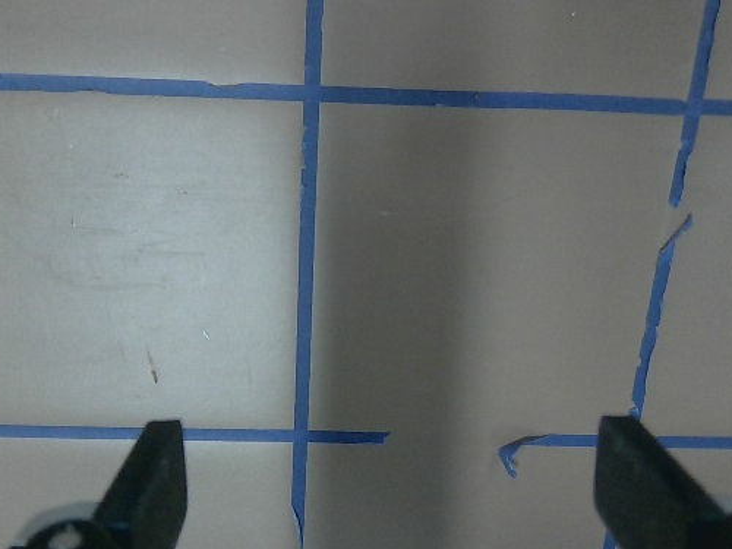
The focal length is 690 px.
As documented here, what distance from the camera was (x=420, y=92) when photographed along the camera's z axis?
0.42 m

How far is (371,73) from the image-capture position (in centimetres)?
41.9

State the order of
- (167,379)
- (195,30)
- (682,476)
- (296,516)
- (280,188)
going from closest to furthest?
(682,476)
(195,30)
(280,188)
(167,379)
(296,516)

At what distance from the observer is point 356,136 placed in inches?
16.94

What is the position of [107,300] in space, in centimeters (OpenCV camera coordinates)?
(-17.3, 1.8, 45.3)

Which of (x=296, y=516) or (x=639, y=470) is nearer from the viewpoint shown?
(x=639, y=470)

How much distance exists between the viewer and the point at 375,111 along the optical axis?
426 millimetres

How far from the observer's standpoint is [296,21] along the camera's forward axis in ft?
1.33

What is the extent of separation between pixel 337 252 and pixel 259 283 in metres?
0.06

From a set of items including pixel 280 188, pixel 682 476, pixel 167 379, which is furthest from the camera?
pixel 167 379

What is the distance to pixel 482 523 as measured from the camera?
1.724ft

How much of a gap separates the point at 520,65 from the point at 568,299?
6.29 inches

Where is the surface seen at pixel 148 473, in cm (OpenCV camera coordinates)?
(-3.8, 3.5, 11.9)

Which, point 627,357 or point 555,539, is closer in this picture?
point 627,357

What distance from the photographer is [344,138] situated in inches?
16.93

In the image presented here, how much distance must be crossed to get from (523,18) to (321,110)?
0.13 m

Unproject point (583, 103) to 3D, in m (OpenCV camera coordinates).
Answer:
(0.136, -0.107, 0.432)

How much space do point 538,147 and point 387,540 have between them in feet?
1.02

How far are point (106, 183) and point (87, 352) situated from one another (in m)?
0.12

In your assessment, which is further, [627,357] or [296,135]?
[627,357]

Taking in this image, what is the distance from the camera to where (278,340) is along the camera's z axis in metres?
0.47

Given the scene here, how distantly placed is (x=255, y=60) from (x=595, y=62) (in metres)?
0.21

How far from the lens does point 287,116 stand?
0.42m
